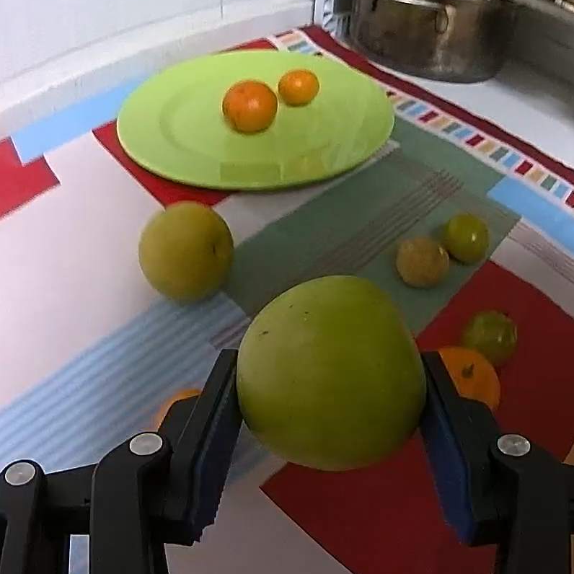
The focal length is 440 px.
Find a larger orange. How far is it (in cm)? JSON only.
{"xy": [247, 104], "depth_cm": 31.0}
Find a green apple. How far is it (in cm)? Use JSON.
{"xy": [332, 381], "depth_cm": 8.8}
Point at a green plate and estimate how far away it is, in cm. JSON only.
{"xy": [175, 130], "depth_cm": 32.5}
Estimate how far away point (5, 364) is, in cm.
18.2
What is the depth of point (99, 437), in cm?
16.7
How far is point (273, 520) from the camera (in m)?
0.15
